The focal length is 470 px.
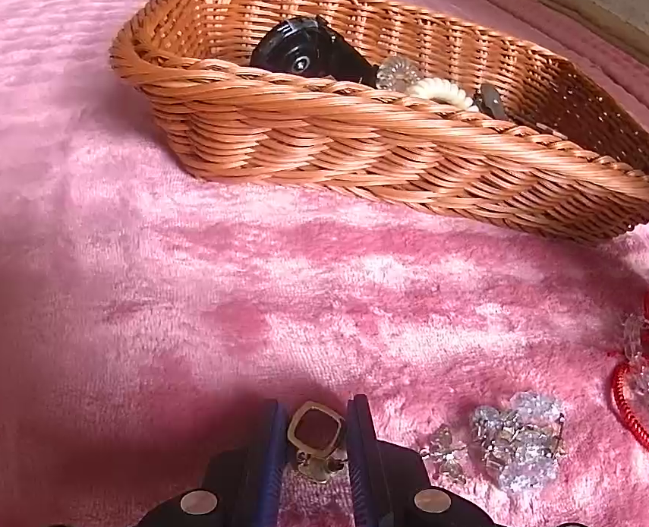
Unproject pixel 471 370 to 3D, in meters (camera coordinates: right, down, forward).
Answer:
(0.049, 0.035, 0.147)

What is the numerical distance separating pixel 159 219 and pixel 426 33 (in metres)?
0.232

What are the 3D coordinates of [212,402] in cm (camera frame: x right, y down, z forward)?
(-3.0, 3.7, 11.8)

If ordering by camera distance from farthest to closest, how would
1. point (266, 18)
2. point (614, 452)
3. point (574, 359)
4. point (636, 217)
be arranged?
point (266, 18)
point (636, 217)
point (574, 359)
point (614, 452)

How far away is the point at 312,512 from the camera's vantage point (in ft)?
0.334

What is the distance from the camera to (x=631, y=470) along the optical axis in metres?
0.129

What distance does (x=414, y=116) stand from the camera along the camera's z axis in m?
0.144

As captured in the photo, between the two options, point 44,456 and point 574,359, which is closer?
point 44,456

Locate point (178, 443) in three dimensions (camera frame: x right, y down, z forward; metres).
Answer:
(-0.037, 0.045, 0.107)

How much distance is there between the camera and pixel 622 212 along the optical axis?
0.640 feet

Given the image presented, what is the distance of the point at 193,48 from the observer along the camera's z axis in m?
0.231

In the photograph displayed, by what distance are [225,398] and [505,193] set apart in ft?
0.493

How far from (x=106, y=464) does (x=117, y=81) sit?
0.713 feet

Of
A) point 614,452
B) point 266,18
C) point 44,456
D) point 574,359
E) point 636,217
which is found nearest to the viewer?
point 44,456

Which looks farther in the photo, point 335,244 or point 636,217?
point 636,217

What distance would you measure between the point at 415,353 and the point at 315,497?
6.0cm

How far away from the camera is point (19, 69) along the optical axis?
236mm

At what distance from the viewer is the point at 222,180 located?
0.613 feet

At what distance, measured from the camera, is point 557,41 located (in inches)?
31.44

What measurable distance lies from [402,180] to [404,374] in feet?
0.294

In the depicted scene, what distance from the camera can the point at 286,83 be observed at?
0.461 feet

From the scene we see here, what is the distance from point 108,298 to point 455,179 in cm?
14.3
